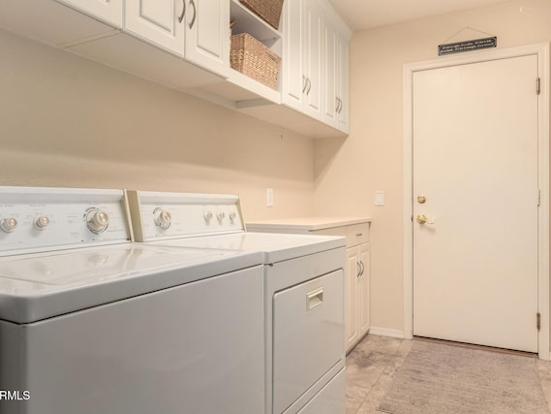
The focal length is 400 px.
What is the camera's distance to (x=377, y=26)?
10.5 ft

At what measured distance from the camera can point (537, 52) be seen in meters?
2.74

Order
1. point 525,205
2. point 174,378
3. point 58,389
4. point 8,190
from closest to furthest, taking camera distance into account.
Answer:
point 58,389 → point 174,378 → point 8,190 → point 525,205

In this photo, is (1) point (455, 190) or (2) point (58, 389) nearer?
(2) point (58, 389)

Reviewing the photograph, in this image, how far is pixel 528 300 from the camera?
9.19 ft

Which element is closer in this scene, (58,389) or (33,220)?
(58,389)

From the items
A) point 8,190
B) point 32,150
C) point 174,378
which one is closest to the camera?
point 174,378

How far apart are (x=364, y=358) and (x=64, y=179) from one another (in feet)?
7.17

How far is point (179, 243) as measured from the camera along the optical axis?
56.6 inches

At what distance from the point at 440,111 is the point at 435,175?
1.57ft

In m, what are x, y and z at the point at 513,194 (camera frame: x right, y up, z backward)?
(1.66, 0.09, -2.82)

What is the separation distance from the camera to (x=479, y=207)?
115 inches

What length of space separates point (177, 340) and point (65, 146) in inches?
37.8

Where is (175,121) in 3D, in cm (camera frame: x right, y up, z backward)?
(-48, 41, -193)

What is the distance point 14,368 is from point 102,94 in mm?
1241

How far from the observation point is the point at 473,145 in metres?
2.94

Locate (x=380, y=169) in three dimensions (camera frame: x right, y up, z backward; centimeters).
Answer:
(83, 30, -323)

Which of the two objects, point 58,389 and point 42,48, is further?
point 42,48

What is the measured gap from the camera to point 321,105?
8.91 feet

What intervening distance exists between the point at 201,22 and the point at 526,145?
2.37 metres

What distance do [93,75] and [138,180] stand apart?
0.45 m

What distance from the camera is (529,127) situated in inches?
109

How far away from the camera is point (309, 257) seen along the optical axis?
1.40 meters
